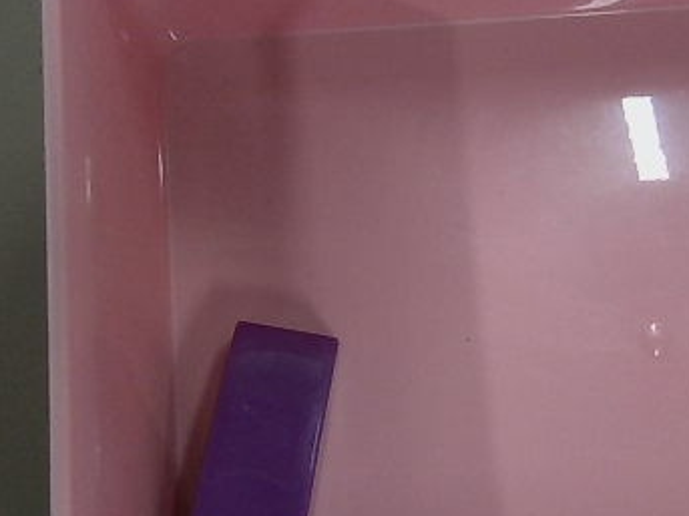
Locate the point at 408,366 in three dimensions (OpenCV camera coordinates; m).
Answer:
(0.020, 0.034, 0.297)

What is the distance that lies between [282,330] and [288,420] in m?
0.03

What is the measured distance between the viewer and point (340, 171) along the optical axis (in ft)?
1.00

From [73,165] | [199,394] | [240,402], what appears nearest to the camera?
[73,165]

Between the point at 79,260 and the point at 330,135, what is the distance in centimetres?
12.2

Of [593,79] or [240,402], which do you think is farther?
[593,79]

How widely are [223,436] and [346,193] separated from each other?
90mm

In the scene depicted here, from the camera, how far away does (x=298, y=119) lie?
1.012ft

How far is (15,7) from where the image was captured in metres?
0.32

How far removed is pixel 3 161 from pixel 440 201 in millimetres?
146

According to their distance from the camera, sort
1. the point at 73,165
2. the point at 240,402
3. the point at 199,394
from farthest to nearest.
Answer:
the point at 199,394 → the point at 240,402 → the point at 73,165

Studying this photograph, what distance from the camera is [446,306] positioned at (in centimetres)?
30.0

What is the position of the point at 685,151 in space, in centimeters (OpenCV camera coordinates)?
(11.1, -3.5, 30.8)

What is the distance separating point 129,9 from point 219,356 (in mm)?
110

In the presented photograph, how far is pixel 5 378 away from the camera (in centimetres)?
29.8

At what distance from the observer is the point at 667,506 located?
0.955ft

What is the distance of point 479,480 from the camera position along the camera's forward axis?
0.957 feet

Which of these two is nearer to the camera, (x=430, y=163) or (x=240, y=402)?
(x=240, y=402)

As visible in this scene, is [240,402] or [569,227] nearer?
[240,402]

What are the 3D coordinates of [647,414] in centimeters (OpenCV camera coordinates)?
(9.4, 4.8, 29.5)

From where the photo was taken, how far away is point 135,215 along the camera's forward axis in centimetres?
26.2

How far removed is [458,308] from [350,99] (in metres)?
0.08

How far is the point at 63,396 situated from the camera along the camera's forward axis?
0.636 feet
